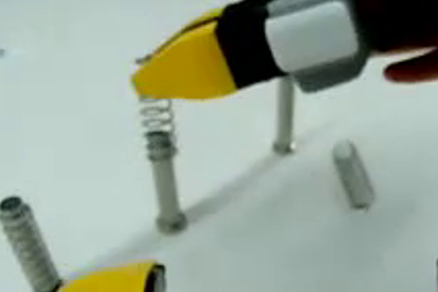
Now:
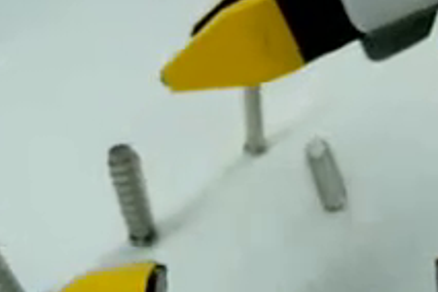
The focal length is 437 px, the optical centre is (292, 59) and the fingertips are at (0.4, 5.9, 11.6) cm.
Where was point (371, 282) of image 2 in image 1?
[390, 280]
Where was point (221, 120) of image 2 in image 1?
[249, 119]
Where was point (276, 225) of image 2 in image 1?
[300, 221]
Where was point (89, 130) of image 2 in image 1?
[113, 121]
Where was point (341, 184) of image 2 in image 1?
[368, 183]
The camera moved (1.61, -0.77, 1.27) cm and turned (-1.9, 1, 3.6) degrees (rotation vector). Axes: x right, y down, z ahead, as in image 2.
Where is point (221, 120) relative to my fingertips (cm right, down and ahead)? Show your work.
Match in image 1: (249, 119)
Lens distortion: small
With the camera's turn undone = (249, 119) rotated by (1.9, -1, -3.6) degrees = (245, 107)
Parallax in x = 245 - 221 = 24 px
Pixels from centre = 245 - 292 = -47 px
Depth = (focal length * move right - pixels from centre * move ahead) / parallax = (437 * 1.61 - (-47) * 1.27) / 24 = (703.57 - (-59.69)) / 24 = 763.26 / 24 = 31.8 cm
Right of the camera = (x - centre x) * depth / focal length = (221 - 292) * 31.8 / 437 = -5.2 cm
Down from the camera = (y - centre y) * depth / focal length = (120 - 59) * 31.8 / 437 = 4.4 cm
Offset = (right, down, depth) - fingertips = (-5.2, 4.4, 31.8) - (0.4, 5.9, 11.6) = (-5.6, -1.5, 20.2) cm
Between the fingers? no
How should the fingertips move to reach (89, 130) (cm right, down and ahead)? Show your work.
Match in image 1: (113, 121)
Lens distortion: too large to triangulate
Depth ~ 30.2 cm
Right of the camera ~ -15.4 cm
Down from the camera ~ 5.4 cm
Offset = (right, down, depth) - fingertips = (-15.4, 5.4, 30.2) - (0.4, 5.9, 11.6) = (-15.8, -0.5, 18.6) cm
Between the fingers? no
